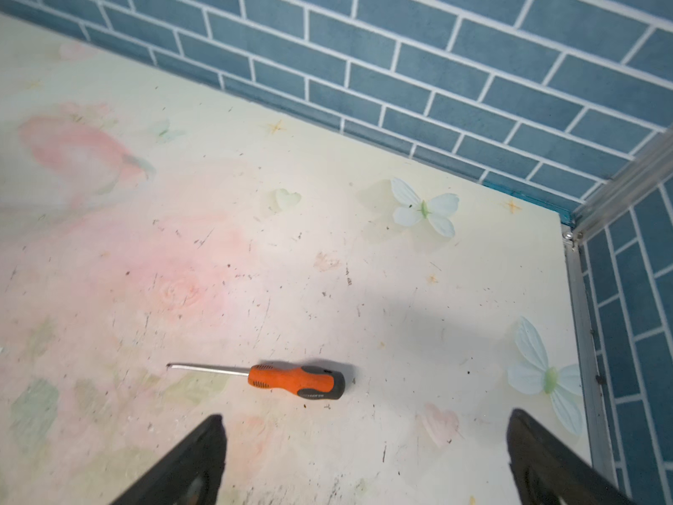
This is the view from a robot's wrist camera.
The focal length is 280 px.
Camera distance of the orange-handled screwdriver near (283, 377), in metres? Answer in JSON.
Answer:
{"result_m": 0.249}
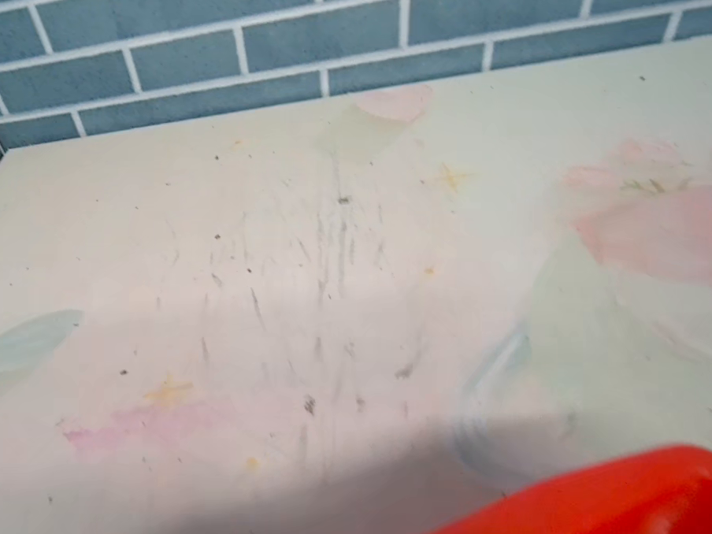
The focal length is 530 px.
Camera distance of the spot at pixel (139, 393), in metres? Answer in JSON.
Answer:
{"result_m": 0.225}
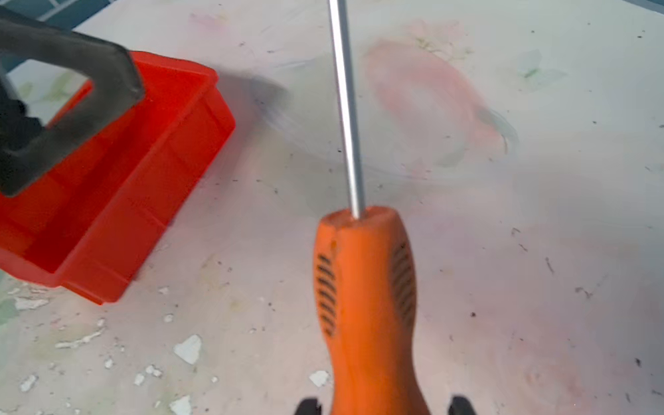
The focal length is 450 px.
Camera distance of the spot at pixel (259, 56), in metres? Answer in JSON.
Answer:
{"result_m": 0.493}
